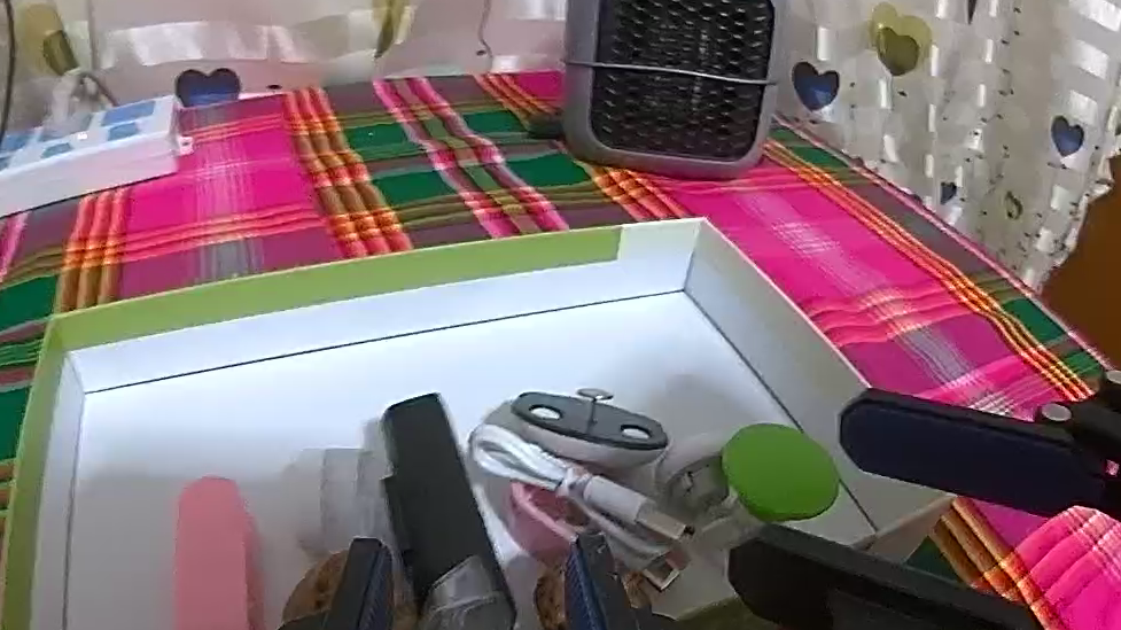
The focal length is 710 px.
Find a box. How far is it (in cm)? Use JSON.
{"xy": [352, 311], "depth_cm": 23.9}
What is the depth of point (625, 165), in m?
0.372
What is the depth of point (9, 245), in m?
0.309
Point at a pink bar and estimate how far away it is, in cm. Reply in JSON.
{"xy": [215, 575], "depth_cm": 15.1}
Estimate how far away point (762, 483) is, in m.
0.170
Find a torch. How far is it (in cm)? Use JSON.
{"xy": [438, 518], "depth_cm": 16.4}
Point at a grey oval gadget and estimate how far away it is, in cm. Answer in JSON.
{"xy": [588, 420], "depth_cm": 20.0}
